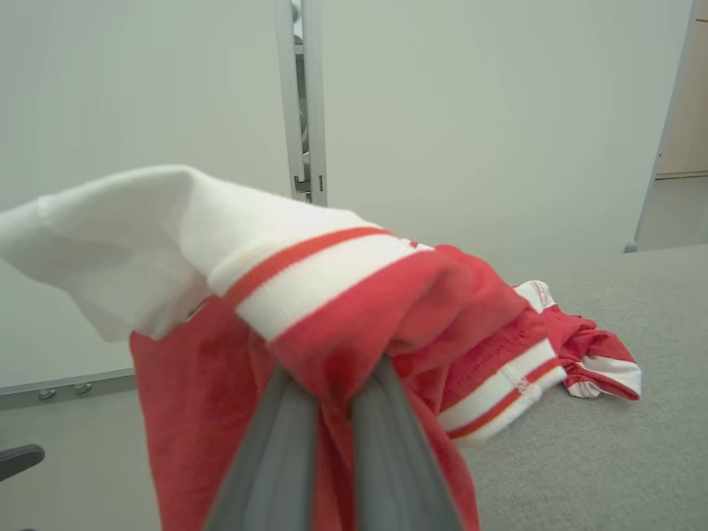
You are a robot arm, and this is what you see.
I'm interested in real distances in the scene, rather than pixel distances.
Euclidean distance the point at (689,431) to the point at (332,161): 26.9 in
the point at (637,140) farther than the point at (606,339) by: 25.0 in
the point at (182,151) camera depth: 27.5 in
